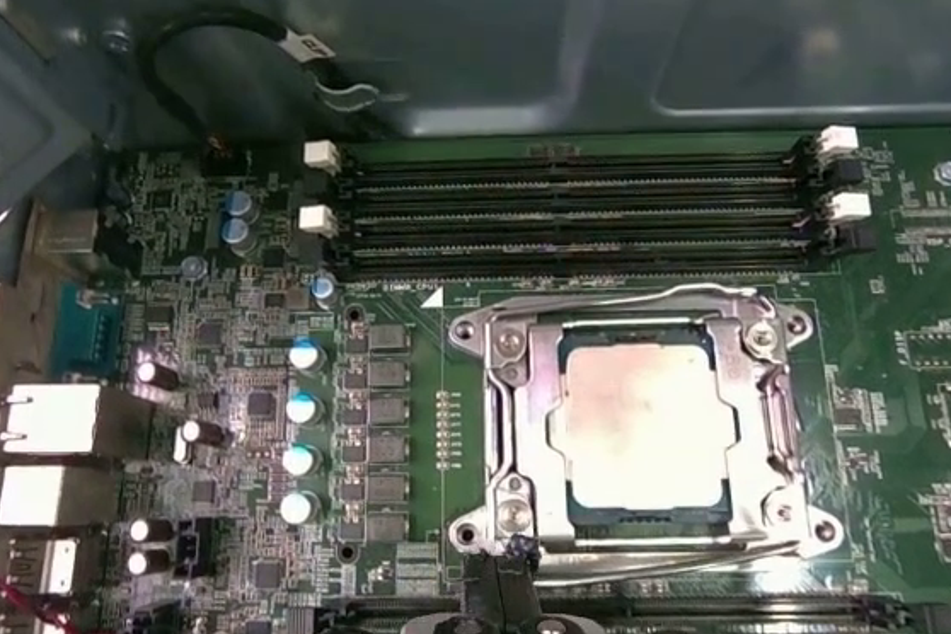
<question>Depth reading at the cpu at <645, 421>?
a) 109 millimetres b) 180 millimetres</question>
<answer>b</answer>
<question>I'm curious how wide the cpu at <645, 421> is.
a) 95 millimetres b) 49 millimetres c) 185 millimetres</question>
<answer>b</answer>
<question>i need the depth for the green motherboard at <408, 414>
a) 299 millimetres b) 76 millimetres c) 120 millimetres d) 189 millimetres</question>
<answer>d</answer>
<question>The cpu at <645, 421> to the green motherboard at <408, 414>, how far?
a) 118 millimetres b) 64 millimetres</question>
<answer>b</answer>
